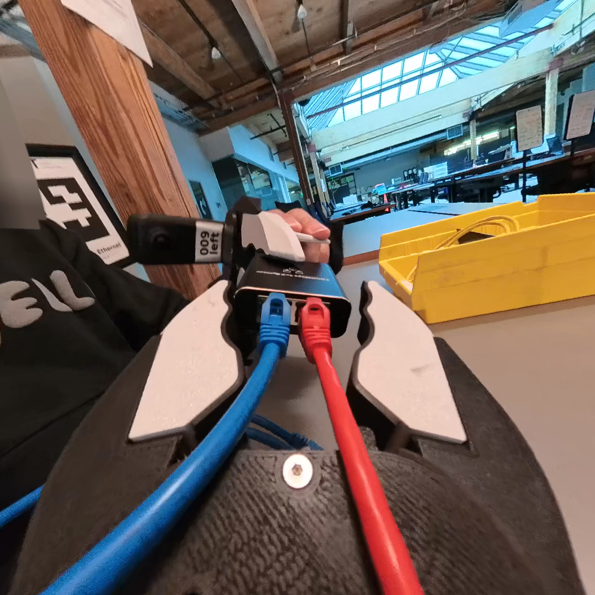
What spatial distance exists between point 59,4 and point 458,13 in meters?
5.722

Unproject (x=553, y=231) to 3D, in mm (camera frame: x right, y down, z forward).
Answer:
(279, -72, 273)

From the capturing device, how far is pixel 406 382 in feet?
0.238

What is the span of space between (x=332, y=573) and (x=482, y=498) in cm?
3.3

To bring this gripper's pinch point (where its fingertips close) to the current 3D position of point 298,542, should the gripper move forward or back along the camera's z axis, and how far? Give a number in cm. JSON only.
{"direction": "back", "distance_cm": 10.3}

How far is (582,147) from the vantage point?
2484 mm

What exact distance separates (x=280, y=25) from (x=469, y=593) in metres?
5.288

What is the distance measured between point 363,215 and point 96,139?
2.550 metres

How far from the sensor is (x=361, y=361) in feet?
0.260

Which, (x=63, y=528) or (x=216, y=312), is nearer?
(x=63, y=528)

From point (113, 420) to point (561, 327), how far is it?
384 mm

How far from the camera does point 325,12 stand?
11.676ft

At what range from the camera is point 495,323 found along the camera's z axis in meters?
0.302

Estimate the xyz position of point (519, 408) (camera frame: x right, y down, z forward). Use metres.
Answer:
(0.172, 0.087, 0.194)

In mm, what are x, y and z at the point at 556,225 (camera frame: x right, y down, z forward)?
(280, -77, 269)

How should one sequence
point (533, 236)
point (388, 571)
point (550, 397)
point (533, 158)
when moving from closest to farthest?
point (388, 571), point (550, 397), point (533, 236), point (533, 158)

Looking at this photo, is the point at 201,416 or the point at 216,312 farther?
the point at 216,312

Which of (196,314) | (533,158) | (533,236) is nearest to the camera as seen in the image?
(196,314)

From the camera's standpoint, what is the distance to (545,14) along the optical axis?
11.396 ft

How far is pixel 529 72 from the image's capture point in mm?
4904

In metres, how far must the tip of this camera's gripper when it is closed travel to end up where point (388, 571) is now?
0.118

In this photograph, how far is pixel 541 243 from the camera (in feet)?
0.916

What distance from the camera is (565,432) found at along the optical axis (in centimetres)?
16.9

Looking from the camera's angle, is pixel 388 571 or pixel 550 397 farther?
pixel 550 397

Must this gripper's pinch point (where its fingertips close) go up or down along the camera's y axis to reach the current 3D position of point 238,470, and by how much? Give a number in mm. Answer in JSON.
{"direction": "down", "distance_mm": 43}

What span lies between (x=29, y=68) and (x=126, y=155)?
10.996 ft

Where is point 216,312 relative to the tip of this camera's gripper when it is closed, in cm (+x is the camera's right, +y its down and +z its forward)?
(-3.3, 1.4, -4.4)
